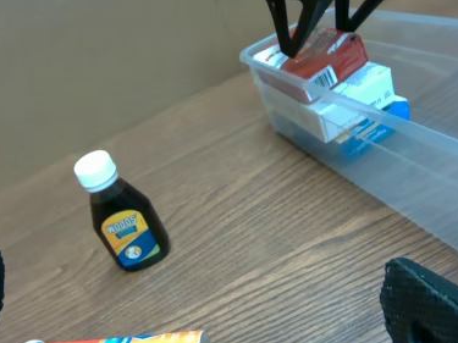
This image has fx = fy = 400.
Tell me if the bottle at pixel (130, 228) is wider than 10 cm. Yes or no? no
